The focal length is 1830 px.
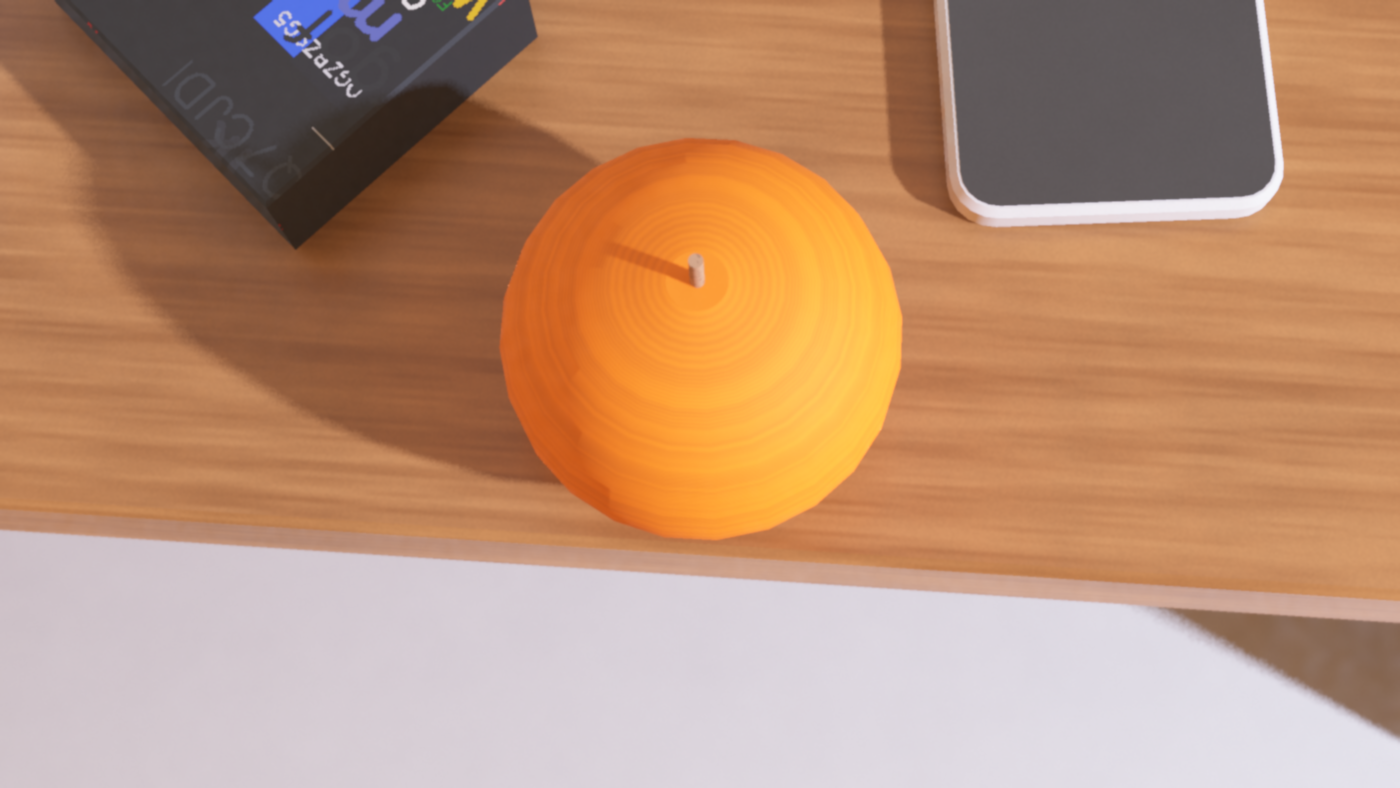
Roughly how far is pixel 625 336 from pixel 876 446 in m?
0.081

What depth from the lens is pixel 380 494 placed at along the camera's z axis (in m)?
0.367

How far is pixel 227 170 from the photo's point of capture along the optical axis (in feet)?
1.193

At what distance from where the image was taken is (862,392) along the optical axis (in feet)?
1.040

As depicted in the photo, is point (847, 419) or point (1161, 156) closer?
point (847, 419)

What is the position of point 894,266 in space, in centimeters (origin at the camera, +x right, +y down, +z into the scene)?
(4.0, -2.6, 37.7)

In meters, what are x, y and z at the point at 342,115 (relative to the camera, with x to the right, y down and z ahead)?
(-0.070, -0.055, 0.361)

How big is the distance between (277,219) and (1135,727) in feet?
2.586

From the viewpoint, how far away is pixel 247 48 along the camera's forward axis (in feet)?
1.197

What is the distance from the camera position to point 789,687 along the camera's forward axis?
3.452 feet

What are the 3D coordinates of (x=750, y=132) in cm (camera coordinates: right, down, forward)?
(1.1, -5.5, 38.6)

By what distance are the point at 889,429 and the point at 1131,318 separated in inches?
2.17

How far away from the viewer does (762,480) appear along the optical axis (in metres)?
0.314

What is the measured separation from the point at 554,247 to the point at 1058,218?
114mm

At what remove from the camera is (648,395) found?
306 mm

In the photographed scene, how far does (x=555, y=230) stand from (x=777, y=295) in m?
0.042

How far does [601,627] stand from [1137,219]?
0.724 meters

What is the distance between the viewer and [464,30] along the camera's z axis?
36.5 cm

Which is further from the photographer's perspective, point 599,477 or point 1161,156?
point 1161,156

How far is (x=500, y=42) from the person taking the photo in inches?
14.96
